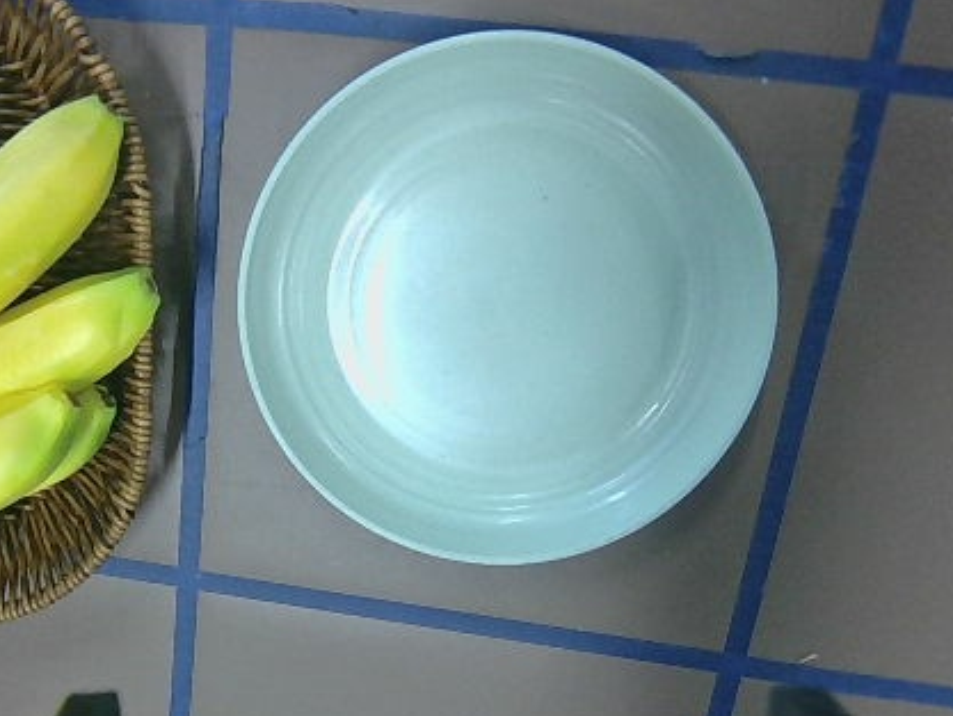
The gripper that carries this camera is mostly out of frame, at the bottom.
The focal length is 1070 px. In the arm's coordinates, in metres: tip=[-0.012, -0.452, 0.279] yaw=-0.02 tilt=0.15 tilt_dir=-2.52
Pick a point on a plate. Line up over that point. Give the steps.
Plate: at (508, 300)
Spot straight below the gripper: (496, 346)
Error right in the image: about 0.005 m
Error up in the image: about 0.018 m
Image right, in the arm's axes = (cos(yaw), sin(yaw)) = (cos(-0.02), sin(-0.02)) = (1.000, -0.020)
Image up, in the arm's axes = (-sin(yaw), cos(yaw)) = (0.020, 1.000)
Move = error right * image right + error up * image up = 0.005 * (1.000, -0.020) + 0.018 * (0.020, 1.000) = (0.005, 0.018) m
New position = tip + move = (-0.012, -0.452) + (0.005, 0.018) = (-0.007, -0.434) m
Distance to move = sqrt(0.005^2 + 0.018^2) = 0.019 m
Lined up before the move (within 0.02 m)? 0.019 < 0.02, so yes
